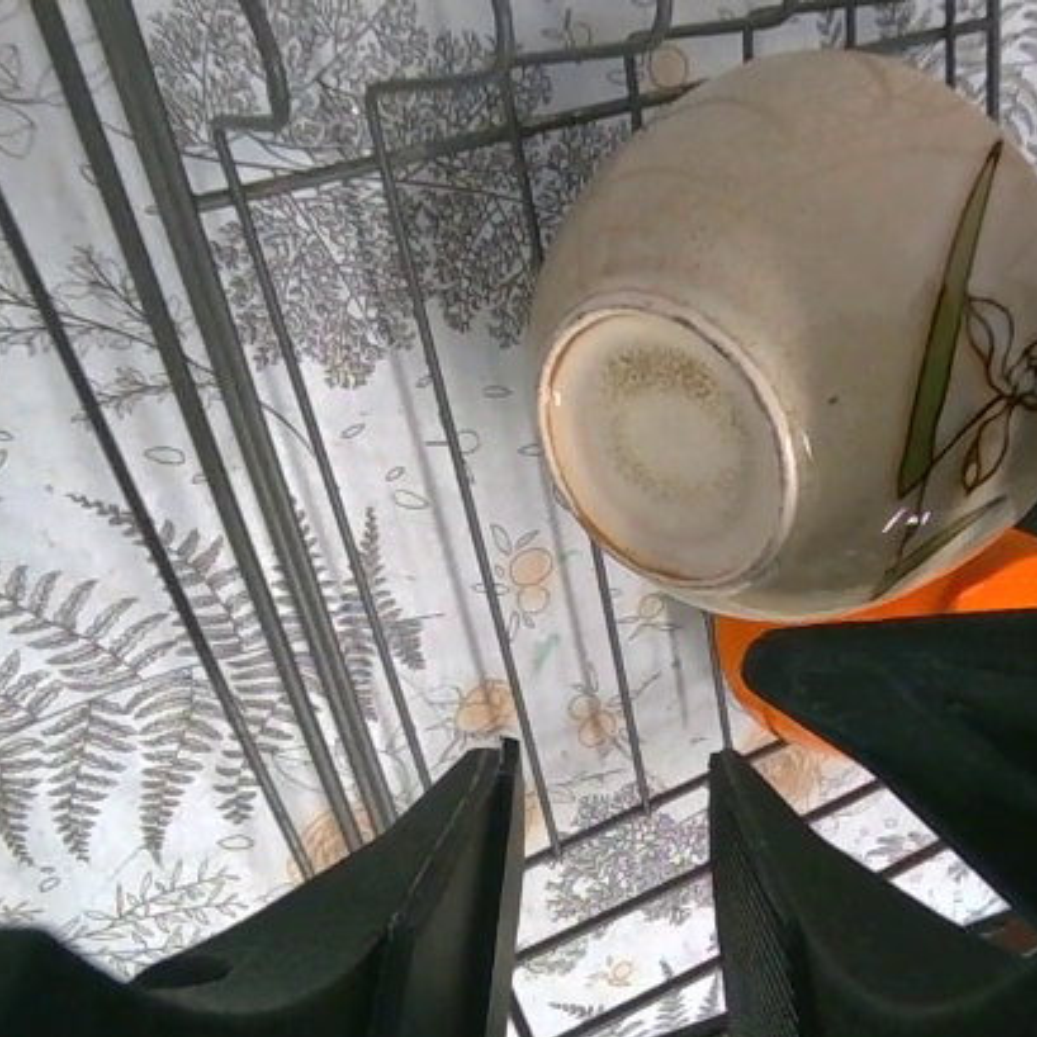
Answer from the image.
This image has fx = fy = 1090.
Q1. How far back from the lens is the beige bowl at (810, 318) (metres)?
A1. The depth is 0.178 m.

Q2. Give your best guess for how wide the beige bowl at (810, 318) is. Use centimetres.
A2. The beige bowl at (810, 318): about 10.0 cm.

